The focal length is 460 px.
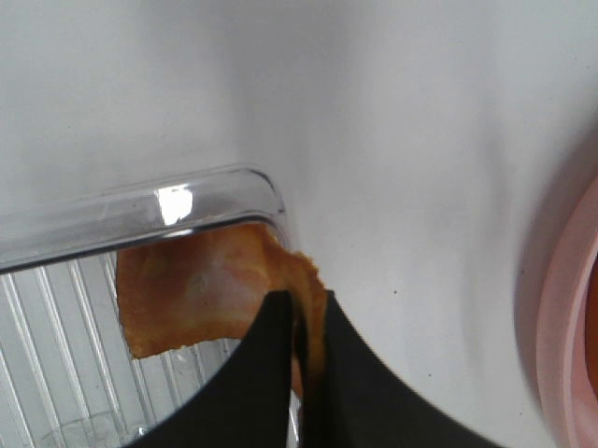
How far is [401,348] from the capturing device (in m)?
0.190

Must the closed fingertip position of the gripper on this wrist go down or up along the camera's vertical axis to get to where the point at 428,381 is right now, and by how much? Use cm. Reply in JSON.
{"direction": "down", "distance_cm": 4.3}

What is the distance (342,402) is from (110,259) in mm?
123

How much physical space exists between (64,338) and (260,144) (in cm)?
10.1

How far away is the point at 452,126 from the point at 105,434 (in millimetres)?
178

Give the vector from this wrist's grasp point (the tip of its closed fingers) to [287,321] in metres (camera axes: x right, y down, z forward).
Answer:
(-0.002, -0.006, -0.022)

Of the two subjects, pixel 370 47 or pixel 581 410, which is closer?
pixel 370 47

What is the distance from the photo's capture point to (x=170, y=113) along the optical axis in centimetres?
16.4

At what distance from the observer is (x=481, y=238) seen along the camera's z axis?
18.8 centimetres

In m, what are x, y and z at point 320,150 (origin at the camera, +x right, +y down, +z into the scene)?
(0.009, -0.020, 0.173)

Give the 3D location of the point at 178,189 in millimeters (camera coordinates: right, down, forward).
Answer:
(-43, -5, 166)

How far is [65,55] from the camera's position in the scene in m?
0.156

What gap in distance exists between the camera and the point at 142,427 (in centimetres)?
17.9

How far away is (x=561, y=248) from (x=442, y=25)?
94mm

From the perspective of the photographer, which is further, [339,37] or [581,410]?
[581,410]

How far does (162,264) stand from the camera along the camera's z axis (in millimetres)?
163

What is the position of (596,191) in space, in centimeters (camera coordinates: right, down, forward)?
(10.9, -0.4, 16.9)

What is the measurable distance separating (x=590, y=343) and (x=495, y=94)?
0.106m

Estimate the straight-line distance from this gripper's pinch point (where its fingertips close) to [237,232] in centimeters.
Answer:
5.0

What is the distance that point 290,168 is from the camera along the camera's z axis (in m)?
0.173

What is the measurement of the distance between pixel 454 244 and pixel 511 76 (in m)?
0.069

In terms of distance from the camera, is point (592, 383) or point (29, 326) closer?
point (29, 326)

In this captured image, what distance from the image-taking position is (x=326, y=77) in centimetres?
16.9

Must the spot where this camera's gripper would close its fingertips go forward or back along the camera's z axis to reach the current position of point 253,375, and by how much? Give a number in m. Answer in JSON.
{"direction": "back", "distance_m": 0.042}

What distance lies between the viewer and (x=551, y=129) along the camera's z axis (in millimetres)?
185
